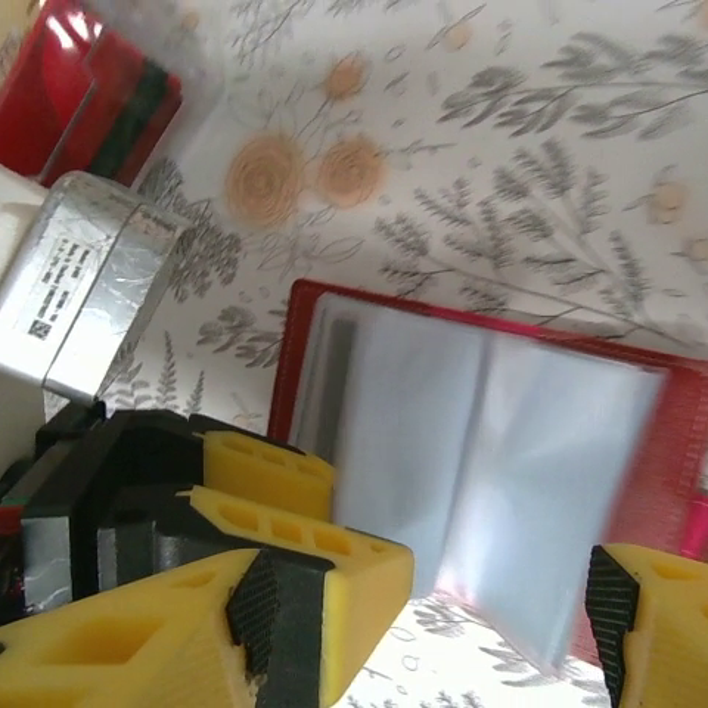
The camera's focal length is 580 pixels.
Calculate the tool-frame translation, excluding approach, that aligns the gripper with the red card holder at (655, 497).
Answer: 72 mm right, then 47 mm down
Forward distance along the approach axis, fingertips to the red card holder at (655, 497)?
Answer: approximately 76 mm
